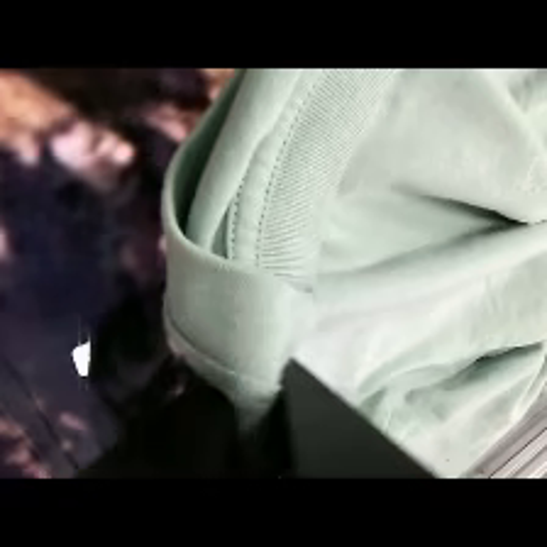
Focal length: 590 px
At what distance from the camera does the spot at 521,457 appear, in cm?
About 48.3 cm.
